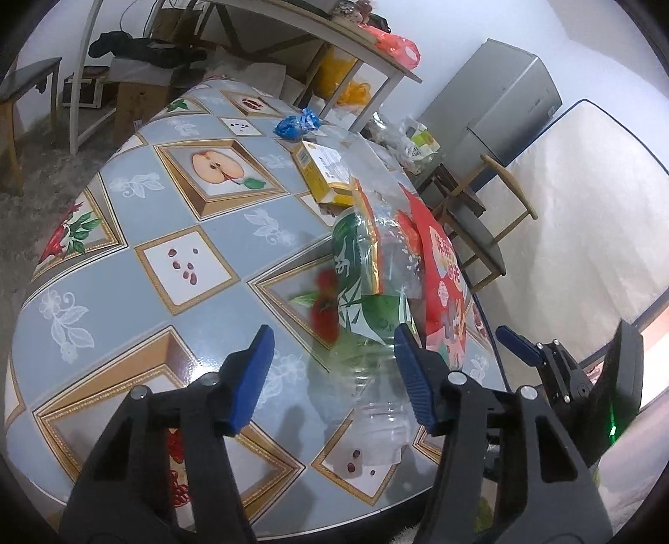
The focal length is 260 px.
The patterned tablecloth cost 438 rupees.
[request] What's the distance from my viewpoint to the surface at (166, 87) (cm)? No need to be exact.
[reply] 61 centimeters
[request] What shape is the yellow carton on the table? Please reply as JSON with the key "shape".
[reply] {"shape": "rectangular box"}
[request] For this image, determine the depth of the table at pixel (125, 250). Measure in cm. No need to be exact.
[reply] 15 centimeters
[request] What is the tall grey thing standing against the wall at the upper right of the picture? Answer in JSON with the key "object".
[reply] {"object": "refrigerator"}
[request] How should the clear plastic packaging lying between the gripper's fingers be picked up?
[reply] Grip it gently so the thin plastic doesn't get crushed or torn.
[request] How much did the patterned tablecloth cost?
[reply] 438 rupees
